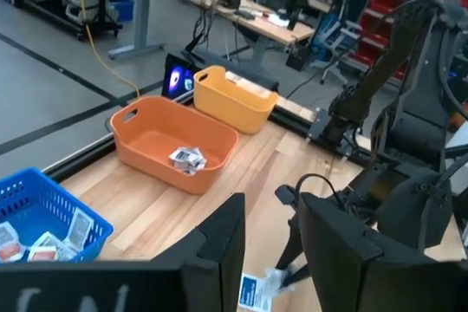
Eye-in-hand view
Input: how far r the fingers from the blue plastic basket @ (x=25, y=199)
Output: approximately 41.2 centimetres
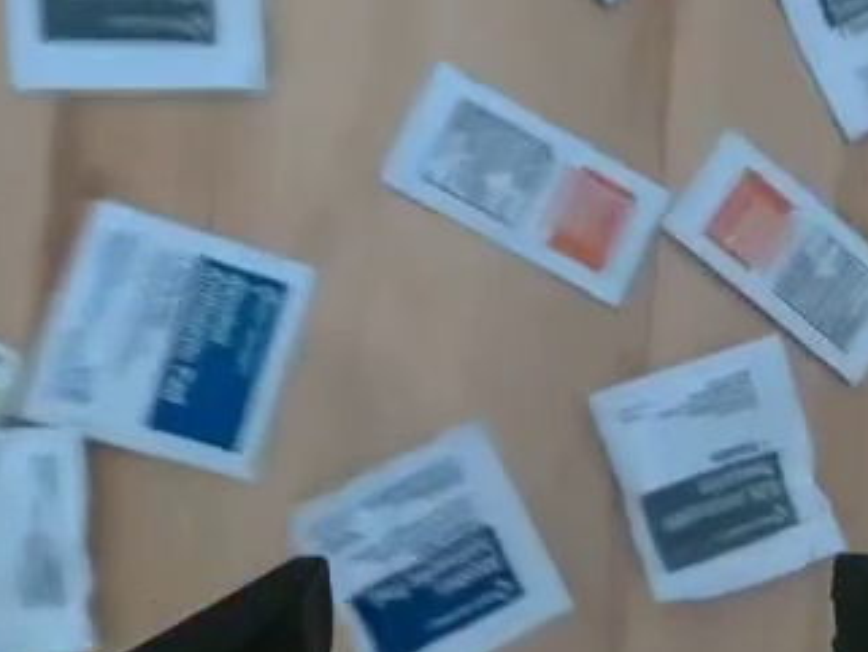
Input: how far r the fingers from the blue-printed packet @ (x=423, y=534)
Output: approximately 9.4 centimetres
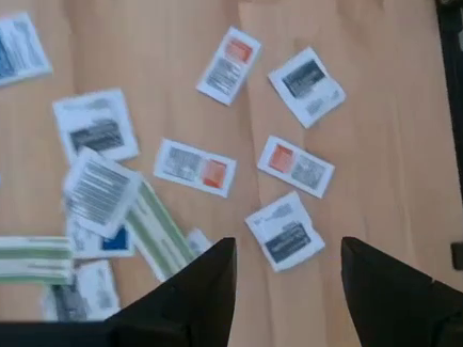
Input: how far r the fingers from the green strip @ (x=152, y=199)
Output: approximately 19.1 centimetres
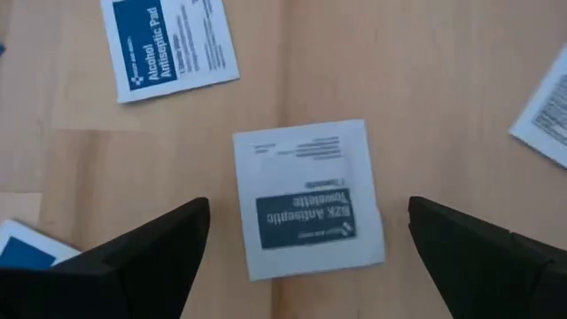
Input: how far r the fingers from the white antiseptic towelette packet @ (x=172, y=50)
Output: approximately 8.7 centimetres
